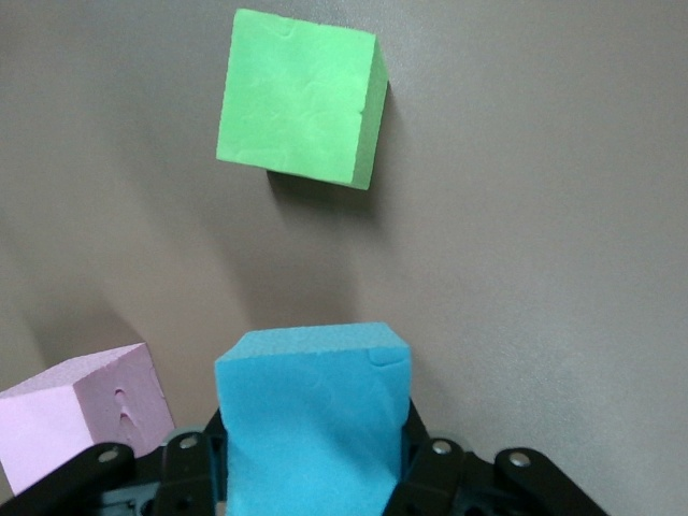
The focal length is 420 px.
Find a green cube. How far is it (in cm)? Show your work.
Position in the image: (302, 99)
Opposite edges: (288, 173), (316, 24)
Size in the image = √((316 - 288)² + (173 - 24)²) = 152 px
Actual size ≈ 5.9 cm
Depth = focal length · actual size / size in the image = 420 · 5.9 / 152 = 16.3 cm
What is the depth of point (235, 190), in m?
0.240
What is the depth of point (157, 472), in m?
0.108
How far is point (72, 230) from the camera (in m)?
0.259
